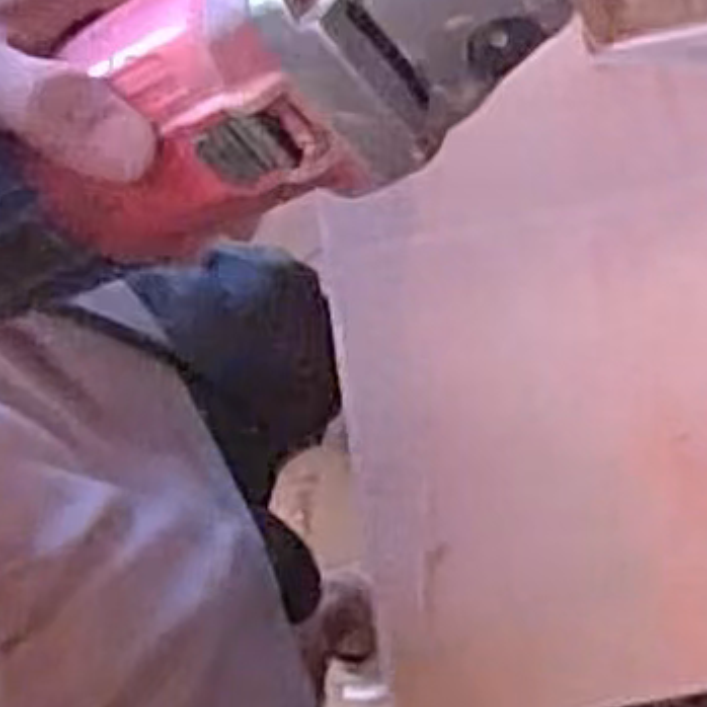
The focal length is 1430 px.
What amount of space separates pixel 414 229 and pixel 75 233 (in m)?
0.135

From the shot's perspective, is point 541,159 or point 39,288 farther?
point 541,159

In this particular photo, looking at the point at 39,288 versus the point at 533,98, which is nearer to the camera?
the point at 39,288

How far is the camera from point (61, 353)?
2.009 feet

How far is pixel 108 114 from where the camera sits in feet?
1.126

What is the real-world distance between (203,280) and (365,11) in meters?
0.456

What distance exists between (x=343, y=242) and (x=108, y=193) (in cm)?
13.5

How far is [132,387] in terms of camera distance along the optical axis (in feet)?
2.128

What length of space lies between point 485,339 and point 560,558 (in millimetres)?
73

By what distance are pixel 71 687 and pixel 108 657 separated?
2.2cm

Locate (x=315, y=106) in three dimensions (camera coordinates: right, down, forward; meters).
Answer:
(-0.009, -0.056, 0.326)

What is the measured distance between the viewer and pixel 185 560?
1.841 ft

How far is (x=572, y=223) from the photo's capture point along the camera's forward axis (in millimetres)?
470

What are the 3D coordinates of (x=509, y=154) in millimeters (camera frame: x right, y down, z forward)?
(52, -66, 475)

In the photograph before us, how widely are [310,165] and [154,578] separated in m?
0.240

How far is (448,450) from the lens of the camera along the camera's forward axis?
466 mm

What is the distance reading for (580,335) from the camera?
1.526ft

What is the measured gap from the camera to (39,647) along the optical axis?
1.491ft

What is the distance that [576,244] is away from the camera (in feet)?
1.538

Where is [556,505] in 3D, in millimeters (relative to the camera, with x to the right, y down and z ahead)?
(64, 48, 458)
